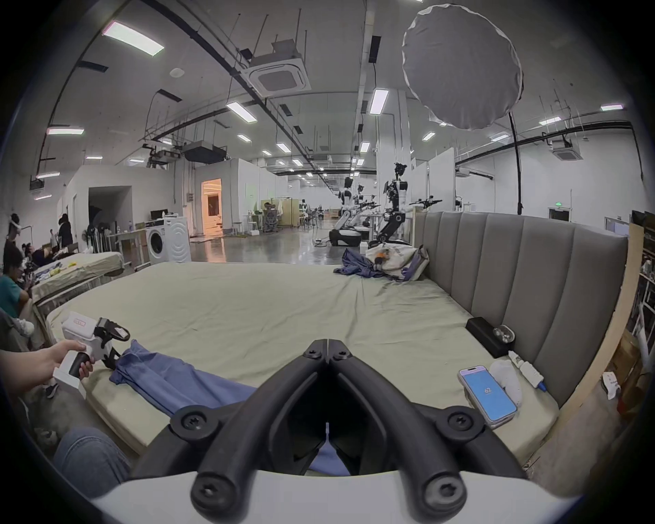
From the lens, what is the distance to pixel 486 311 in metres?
0.470

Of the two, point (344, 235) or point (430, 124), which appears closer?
point (344, 235)

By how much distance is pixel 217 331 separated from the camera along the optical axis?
1.596ft

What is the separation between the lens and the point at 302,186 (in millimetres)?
7233

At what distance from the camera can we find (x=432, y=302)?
2.174 feet

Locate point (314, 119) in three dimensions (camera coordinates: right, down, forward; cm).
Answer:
(-48.7, -550.0, 615.5)

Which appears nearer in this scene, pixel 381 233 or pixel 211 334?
pixel 211 334

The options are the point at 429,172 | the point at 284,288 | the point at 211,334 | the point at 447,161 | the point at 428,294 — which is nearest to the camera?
the point at 211,334

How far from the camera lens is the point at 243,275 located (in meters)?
0.984

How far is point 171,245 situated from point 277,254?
2.019 meters

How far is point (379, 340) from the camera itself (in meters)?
0.475

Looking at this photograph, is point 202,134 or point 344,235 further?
point 202,134

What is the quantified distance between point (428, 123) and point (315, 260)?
6992 millimetres

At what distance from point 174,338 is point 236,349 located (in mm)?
210

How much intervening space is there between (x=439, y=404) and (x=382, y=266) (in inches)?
30.76

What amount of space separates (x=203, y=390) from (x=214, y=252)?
14.910 ft

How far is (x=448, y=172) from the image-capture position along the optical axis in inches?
88.01

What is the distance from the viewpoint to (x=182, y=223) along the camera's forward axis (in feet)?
8.782

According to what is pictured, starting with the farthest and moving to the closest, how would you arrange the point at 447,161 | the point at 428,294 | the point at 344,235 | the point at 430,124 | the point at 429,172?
the point at 430,124 > the point at 344,235 > the point at 429,172 > the point at 447,161 > the point at 428,294

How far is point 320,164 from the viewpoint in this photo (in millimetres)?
7383

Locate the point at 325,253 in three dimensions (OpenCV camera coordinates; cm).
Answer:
(-3.5, -18.2, 386.7)

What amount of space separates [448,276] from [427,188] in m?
3.003

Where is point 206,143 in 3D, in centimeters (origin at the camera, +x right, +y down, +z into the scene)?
(-427.7, -421.3, 516.8)
